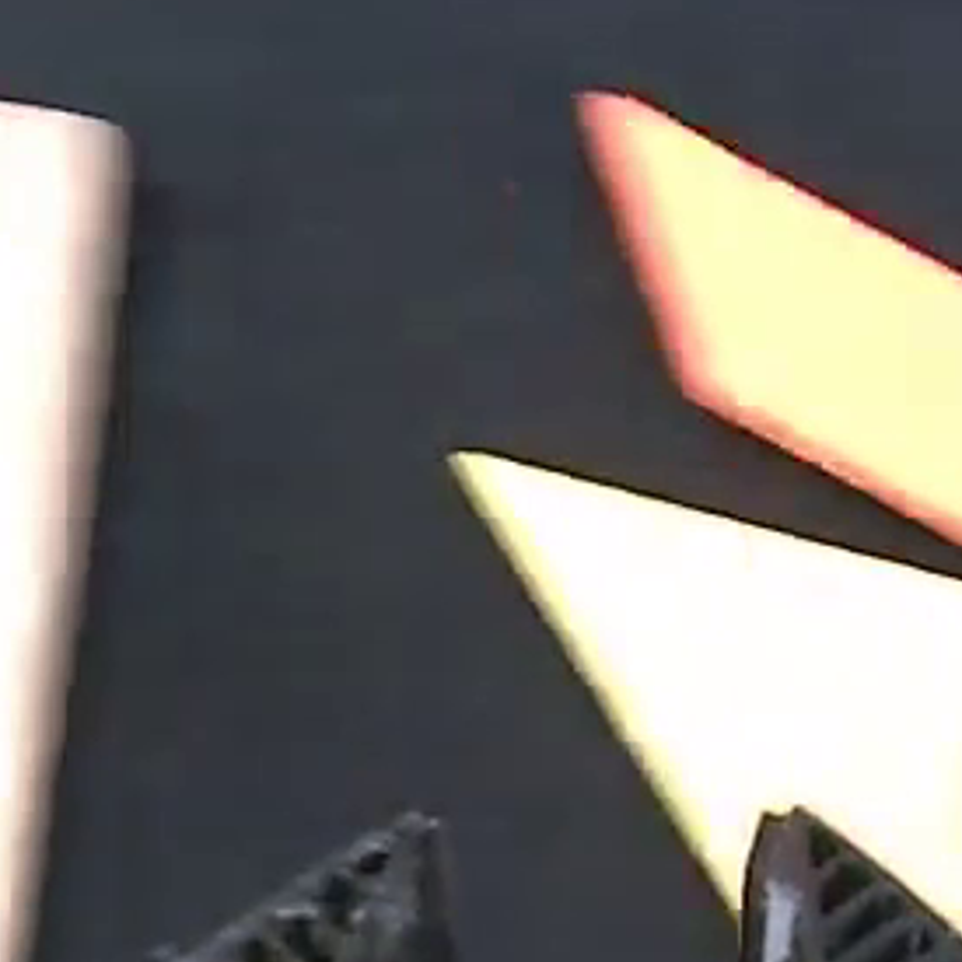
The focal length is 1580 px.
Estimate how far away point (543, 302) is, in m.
0.187
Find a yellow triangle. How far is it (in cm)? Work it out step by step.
Position in the image: (774, 669)
Edges: (693, 847), (776, 533)
Size in the image = √((776 - 693)² + (847 - 533)²) = 325 px
Actual size ≈ 3.7 cm
Distance from the camera = focal length × actual size / size in the image = 1580 × 3.7 / 325 = 18.0 cm
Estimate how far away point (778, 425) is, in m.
0.181
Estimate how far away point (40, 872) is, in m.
0.180
